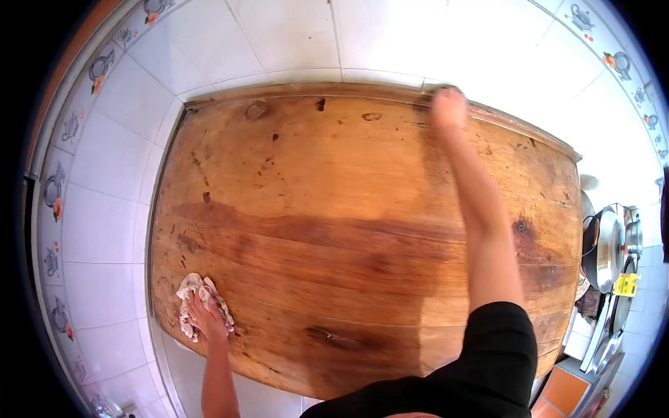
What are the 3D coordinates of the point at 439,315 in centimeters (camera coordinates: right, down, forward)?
(19.0, 22.1, 40.2)

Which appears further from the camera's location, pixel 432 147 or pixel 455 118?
pixel 432 147

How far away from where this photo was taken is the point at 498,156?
449mm

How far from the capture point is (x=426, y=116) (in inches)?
18.65

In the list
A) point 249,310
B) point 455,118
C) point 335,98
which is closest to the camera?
point 455,118

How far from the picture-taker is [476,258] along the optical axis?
261 mm

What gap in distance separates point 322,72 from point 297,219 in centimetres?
36.4

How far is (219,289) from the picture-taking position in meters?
0.437

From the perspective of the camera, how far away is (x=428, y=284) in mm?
415

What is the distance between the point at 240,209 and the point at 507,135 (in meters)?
0.739

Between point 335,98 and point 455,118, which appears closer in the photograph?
point 455,118

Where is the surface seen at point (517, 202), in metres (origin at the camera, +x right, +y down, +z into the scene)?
(0.427, -0.030, 0.429)

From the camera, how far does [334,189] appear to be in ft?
1.493

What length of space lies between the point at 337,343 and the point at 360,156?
416mm

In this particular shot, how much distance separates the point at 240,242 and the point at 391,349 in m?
0.421

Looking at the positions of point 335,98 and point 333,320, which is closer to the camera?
point 333,320

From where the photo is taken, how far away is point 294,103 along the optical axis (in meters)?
0.493

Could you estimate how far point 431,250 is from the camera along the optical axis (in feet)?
1.404

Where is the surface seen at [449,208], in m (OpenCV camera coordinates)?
(0.216, -0.014, 0.440)

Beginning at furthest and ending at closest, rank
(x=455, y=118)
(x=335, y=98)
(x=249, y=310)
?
(x=335, y=98), (x=249, y=310), (x=455, y=118)

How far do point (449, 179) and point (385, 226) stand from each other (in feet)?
0.604

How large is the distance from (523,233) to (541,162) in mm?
247

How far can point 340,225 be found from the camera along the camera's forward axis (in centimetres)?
44.4
